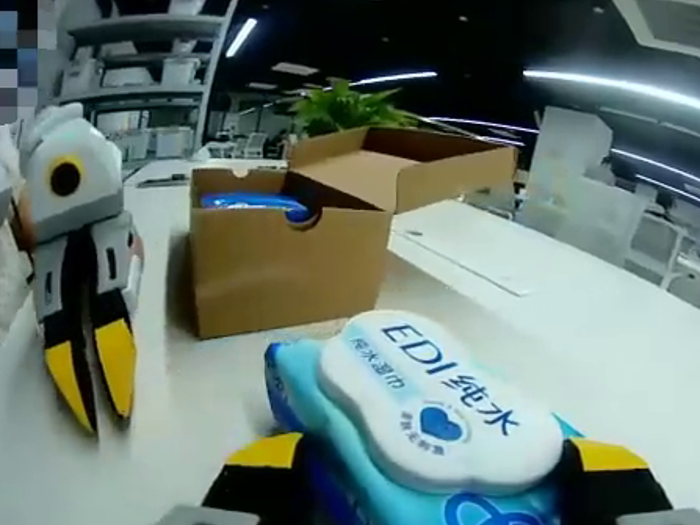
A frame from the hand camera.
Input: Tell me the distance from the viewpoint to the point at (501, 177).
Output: Around 30 cm.
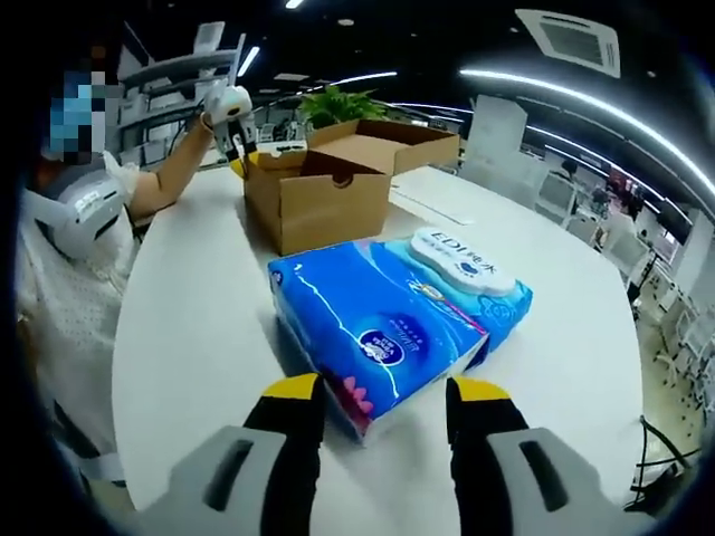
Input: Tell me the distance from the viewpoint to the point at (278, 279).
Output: Around 14 cm.
